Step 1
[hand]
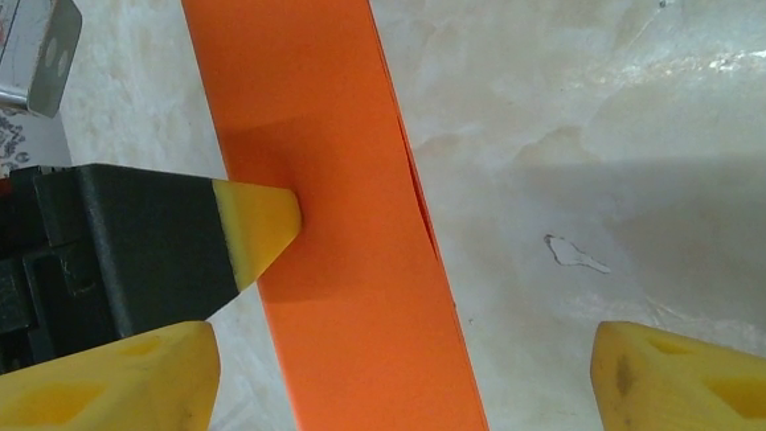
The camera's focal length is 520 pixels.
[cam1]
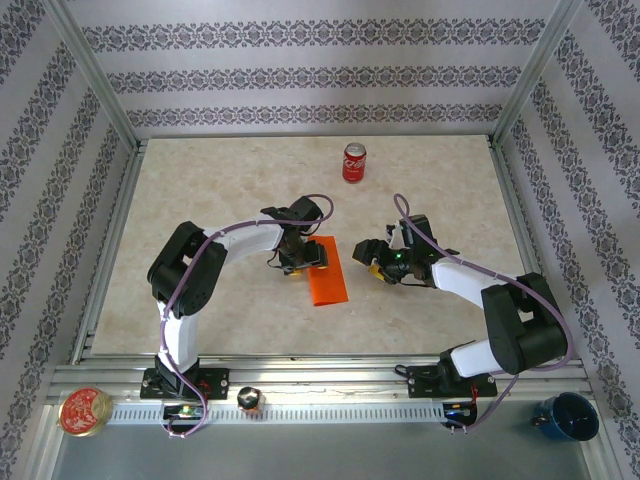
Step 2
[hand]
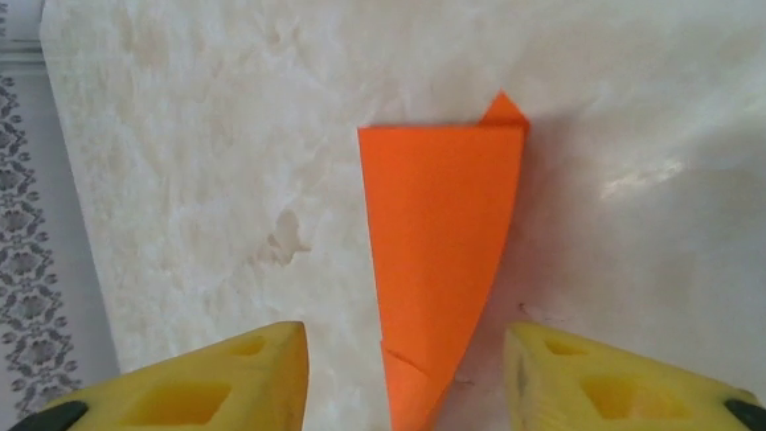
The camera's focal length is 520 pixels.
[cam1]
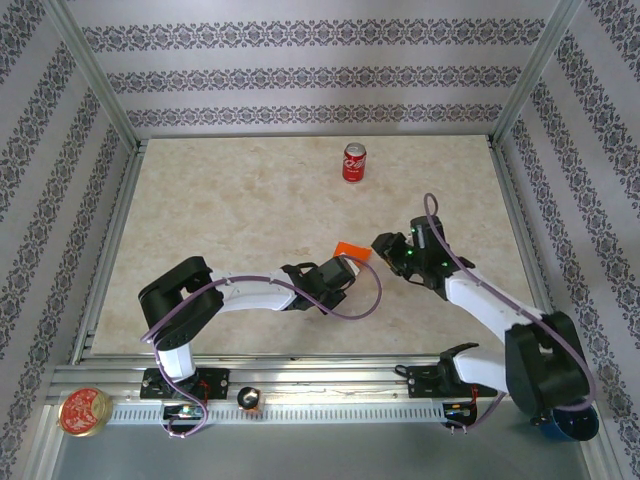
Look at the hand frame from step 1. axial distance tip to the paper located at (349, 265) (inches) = 3.2
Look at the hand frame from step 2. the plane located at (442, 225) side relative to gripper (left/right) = right
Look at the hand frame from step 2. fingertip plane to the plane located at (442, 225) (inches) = 3.6
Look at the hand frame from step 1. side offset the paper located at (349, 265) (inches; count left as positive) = 0.7
